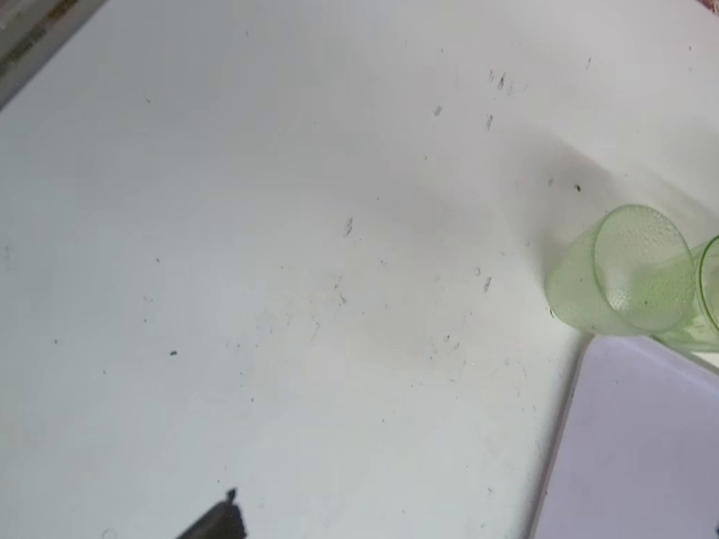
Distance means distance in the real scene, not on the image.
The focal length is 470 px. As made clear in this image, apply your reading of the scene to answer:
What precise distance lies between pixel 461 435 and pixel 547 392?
6.6 cm

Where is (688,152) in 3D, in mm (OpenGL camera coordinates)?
(288, 97, -363)

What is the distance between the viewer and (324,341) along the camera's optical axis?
299 millimetres

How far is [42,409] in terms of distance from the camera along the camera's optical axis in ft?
0.923

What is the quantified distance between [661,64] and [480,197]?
0.232 metres

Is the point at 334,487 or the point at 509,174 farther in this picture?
the point at 509,174

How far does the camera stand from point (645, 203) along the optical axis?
0.346m

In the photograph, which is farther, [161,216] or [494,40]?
[494,40]

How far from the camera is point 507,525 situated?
28.5 centimetres

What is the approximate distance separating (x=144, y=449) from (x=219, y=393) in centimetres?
4.0

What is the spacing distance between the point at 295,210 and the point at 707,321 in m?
0.260

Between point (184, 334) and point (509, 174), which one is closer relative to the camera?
point (184, 334)

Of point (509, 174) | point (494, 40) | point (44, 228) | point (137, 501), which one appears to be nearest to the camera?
point (137, 501)

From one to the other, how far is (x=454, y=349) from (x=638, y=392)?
14.0 cm

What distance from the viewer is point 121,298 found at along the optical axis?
0.295m

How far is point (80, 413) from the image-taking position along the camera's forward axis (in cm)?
28.2

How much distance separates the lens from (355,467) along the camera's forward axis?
0.286 meters

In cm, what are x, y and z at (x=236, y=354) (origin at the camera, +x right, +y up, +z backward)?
(-6.4, -4.4, -29.4)

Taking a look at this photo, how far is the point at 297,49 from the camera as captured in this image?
0.339m

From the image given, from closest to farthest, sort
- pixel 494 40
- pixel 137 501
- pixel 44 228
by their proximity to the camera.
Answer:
pixel 137 501
pixel 44 228
pixel 494 40

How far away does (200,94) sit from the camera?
324 mm

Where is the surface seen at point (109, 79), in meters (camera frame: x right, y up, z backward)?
(-0.139, 0.105, -0.320)

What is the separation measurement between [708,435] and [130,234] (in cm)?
40.1
